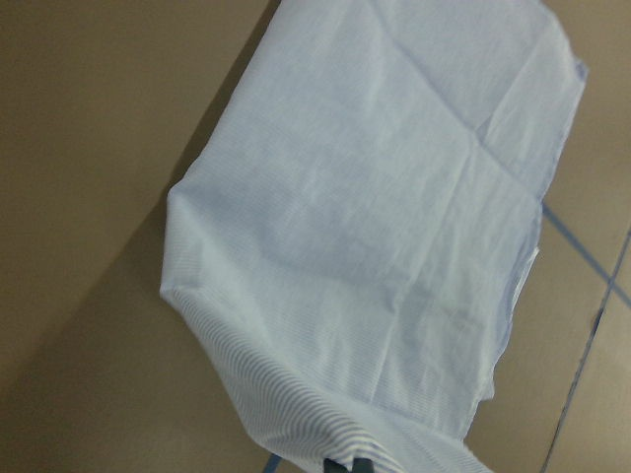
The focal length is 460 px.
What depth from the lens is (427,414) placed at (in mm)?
407

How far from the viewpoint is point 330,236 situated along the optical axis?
34.4cm

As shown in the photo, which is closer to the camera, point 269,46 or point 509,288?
point 269,46

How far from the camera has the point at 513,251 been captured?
0.473m

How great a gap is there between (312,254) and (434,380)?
178mm

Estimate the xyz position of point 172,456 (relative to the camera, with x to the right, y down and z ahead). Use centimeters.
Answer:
(-9.3, 14.1, 29.7)

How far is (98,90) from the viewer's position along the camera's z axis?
0.877 ft

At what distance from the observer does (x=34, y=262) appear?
0.251 m

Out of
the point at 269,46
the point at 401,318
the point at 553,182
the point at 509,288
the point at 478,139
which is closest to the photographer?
the point at 269,46

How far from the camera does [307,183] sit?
0.331 m

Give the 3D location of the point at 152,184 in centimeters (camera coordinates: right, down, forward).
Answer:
(-10.2, -3.4, 28.5)

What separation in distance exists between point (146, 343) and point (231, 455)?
103 millimetres

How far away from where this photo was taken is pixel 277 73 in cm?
32.3

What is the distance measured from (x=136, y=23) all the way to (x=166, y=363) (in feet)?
0.691

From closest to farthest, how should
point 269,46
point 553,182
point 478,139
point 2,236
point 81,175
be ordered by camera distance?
1. point 2,236
2. point 81,175
3. point 269,46
4. point 478,139
5. point 553,182

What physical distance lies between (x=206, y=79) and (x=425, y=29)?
0.680 ft

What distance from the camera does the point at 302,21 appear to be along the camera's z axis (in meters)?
0.330

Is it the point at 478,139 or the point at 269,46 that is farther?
the point at 478,139

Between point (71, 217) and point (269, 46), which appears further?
point (269, 46)

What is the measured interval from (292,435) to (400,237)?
241 mm

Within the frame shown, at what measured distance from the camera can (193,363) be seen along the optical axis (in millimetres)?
301

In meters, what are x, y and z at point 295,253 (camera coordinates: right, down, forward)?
(-0.015, 0.010, 0.332)

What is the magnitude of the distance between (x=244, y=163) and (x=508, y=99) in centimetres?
29.8
